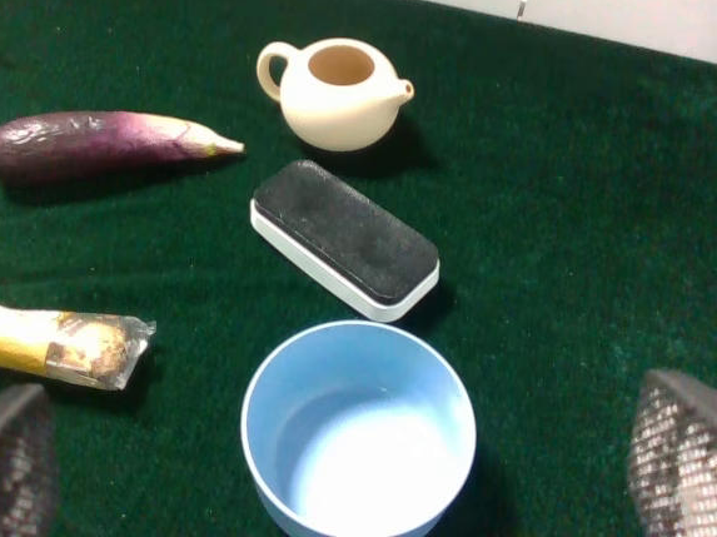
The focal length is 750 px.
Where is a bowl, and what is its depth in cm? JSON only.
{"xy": [359, 418], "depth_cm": 42.2}
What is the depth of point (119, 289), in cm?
48.1
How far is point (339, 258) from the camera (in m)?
0.460
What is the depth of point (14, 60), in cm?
62.9
